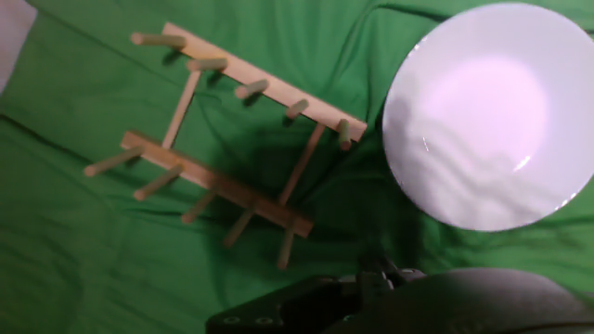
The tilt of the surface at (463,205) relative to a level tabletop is 21 deg.
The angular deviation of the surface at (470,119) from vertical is 89 deg.
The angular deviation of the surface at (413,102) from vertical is 64 deg.
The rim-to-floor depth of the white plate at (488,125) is 2.2 centimetres.
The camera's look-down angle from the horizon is 76 deg.
